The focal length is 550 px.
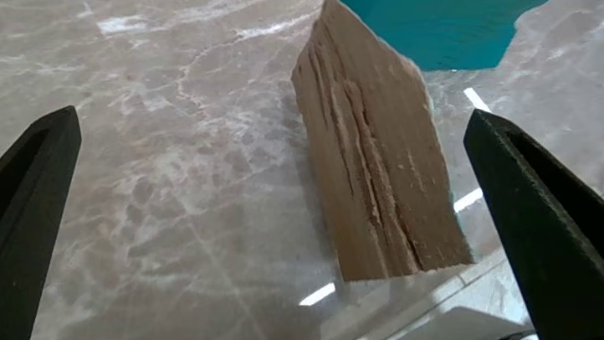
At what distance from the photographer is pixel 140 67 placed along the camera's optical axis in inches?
7.73

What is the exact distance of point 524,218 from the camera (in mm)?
106

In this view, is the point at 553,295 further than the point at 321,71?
No

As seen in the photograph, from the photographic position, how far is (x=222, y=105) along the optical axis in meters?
0.19

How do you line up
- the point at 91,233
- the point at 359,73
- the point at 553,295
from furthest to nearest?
1. the point at 91,233
2. the point at 359,73
3. the point at 553,295

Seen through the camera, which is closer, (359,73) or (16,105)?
(359,73)

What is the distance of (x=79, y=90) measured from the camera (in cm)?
19.2

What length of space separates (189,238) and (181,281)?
0.01 metres

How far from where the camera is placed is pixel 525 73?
204 mm

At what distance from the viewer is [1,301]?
0.08 meters

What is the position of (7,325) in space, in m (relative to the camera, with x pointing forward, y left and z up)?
(0.079, 0.044, -0.023)

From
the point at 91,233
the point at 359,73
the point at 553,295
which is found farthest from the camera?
the point at 91,233

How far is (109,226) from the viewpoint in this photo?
0.576 ft

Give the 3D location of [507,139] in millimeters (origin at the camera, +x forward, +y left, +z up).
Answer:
(116, -40, 6)

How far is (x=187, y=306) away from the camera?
0.554 ft

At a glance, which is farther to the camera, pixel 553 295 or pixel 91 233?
pixel 91 233

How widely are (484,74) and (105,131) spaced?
134 mm

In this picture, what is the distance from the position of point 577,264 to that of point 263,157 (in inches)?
4.43

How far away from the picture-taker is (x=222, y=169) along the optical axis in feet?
0.61

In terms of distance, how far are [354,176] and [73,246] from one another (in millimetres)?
95

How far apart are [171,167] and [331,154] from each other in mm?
61

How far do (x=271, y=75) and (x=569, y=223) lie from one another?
0.12m

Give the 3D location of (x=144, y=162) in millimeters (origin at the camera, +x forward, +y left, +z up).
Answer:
(184, 54, 2)
